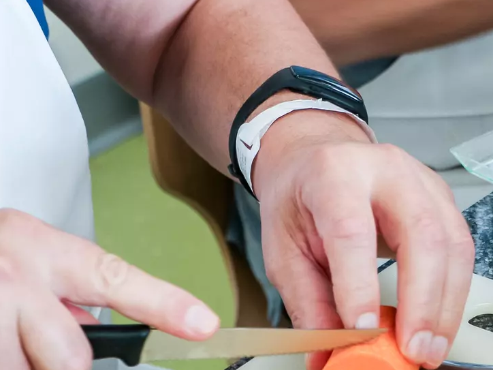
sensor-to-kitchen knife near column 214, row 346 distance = 0.872 m.
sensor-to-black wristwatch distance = 1.071 m.
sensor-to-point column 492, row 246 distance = 1.051 m.
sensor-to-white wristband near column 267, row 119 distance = 1.053 m.
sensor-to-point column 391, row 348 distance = 0.913 m.
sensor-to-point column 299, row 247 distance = 0.976 m.
